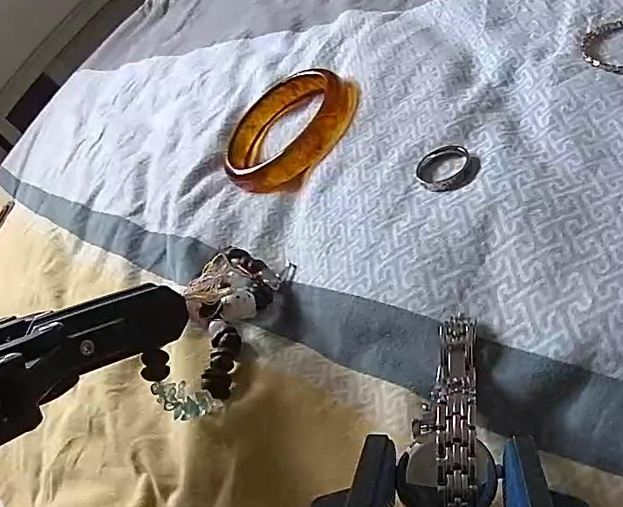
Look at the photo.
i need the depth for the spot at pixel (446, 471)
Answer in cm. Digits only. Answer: 10.8
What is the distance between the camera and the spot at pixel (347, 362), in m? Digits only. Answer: 0.165
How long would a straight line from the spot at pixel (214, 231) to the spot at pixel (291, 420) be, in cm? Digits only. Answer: 12.0
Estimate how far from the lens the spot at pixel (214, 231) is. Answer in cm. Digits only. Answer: 25.8
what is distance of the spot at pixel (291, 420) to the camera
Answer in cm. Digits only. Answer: 16.3
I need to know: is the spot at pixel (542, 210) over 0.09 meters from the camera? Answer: yes
